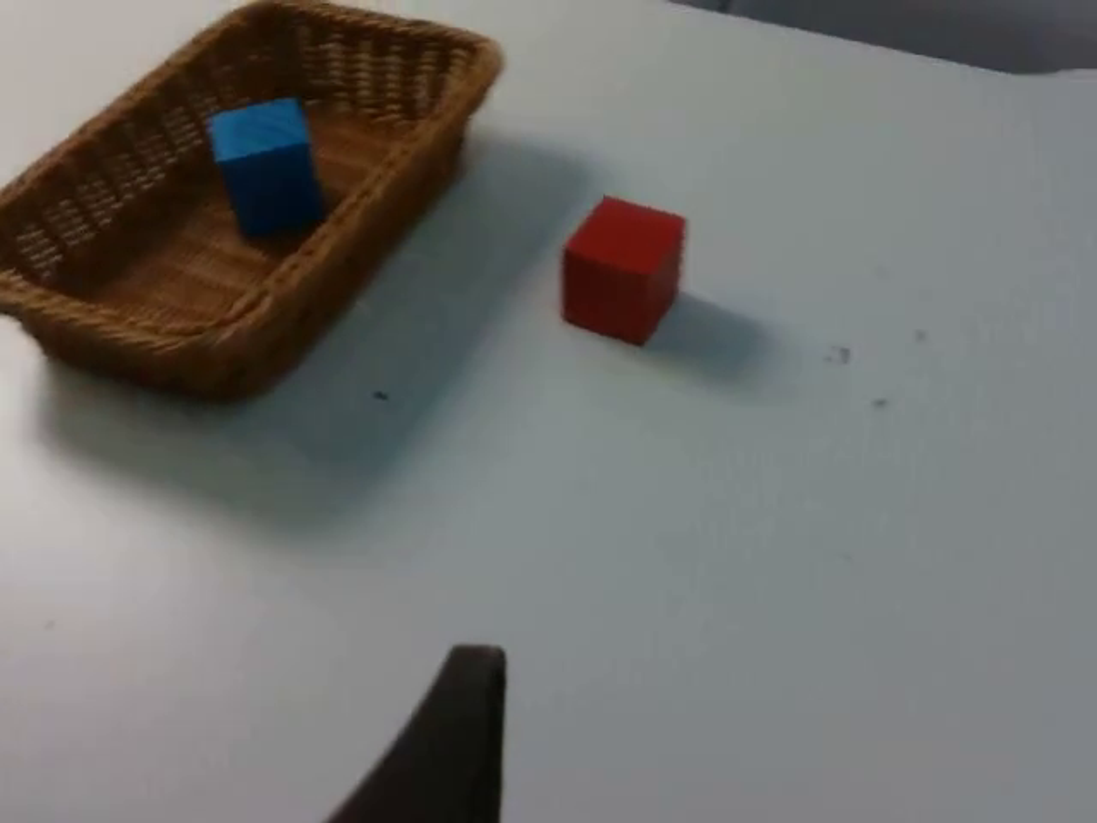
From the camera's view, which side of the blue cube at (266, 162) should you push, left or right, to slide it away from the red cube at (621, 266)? Right.
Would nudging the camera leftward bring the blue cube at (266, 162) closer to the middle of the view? Yes.
